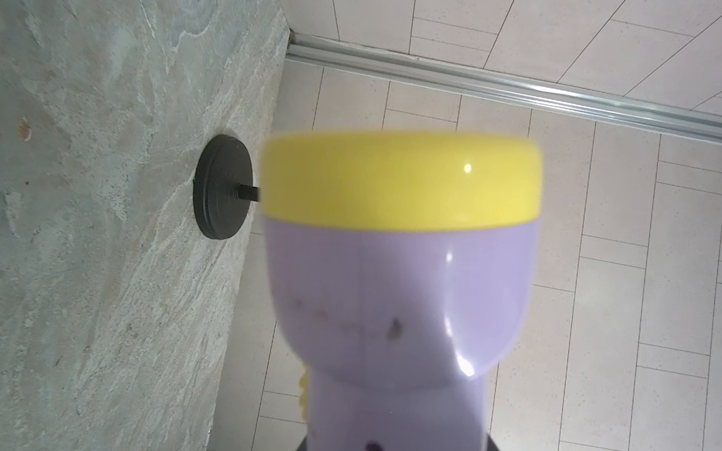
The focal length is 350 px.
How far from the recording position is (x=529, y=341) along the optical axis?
0.559 meters

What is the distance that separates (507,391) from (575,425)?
0.416 feet

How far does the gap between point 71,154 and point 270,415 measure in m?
0.466

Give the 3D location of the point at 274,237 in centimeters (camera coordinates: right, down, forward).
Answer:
(-1.6, 0.2, 6.8)

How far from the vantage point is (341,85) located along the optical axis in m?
0.631

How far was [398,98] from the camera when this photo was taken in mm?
624

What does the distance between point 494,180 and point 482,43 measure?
22.58 inches

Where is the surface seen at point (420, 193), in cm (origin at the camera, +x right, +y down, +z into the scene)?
(0.9, -0.5, 5.4)

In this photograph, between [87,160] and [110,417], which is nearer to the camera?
[87,160]

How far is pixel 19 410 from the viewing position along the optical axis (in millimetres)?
231

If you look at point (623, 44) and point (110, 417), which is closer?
point (110, 417)

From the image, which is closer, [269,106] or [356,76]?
[269,106]

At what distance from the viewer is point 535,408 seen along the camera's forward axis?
0.546m

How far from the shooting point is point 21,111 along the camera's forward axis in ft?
0.694

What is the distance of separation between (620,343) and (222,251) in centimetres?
64.4

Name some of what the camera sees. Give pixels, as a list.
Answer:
- flashlight [398,292]

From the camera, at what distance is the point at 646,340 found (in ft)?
1.805

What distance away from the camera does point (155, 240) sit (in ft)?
1.095
